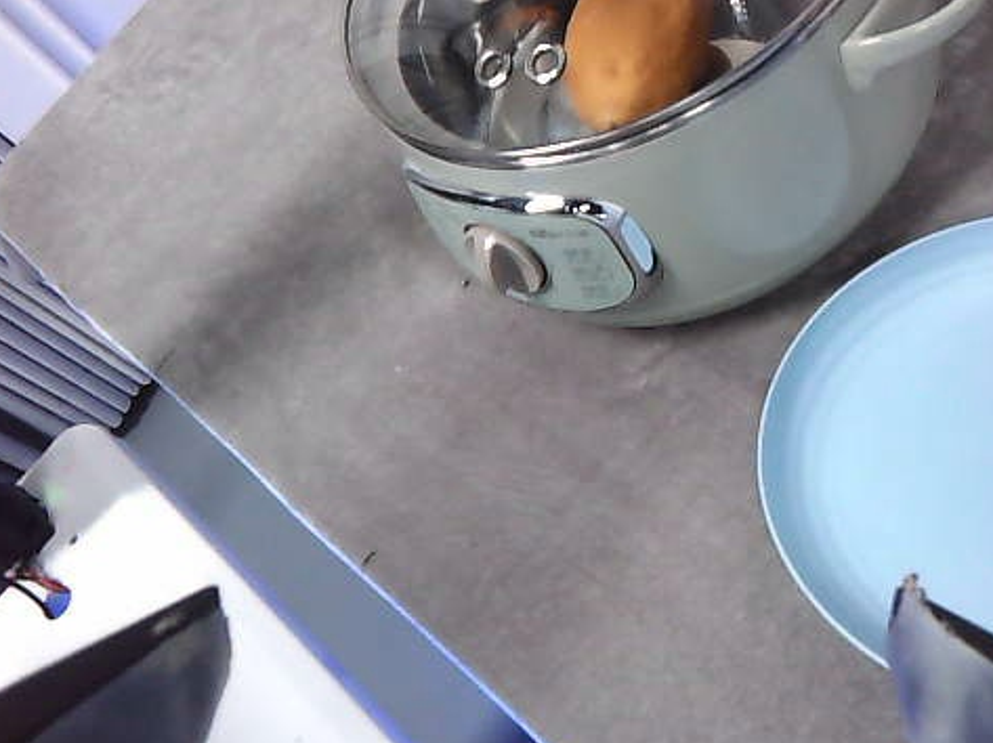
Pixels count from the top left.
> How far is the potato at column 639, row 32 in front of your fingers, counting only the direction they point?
The potato at column 639, row 32: 32.3 centimeters.
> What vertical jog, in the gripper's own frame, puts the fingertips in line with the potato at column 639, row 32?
Looks like 8.4 centimeters up.
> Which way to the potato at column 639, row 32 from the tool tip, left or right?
I'm going with right.
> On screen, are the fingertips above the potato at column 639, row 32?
No.
